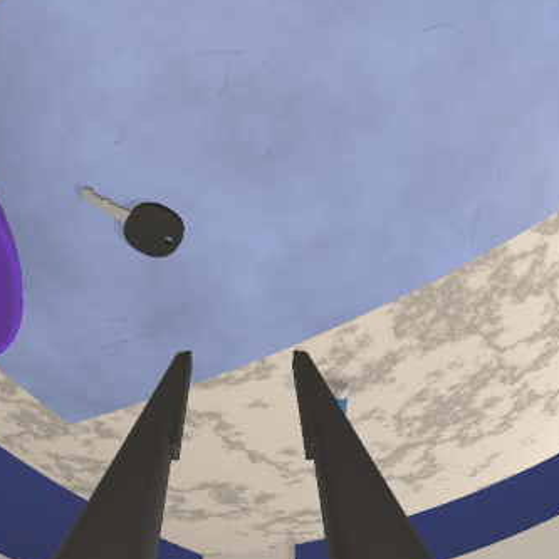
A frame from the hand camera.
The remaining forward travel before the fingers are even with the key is 9.1 cm.
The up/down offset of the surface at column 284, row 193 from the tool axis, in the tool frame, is 1.2 cm up.
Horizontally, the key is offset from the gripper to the left.
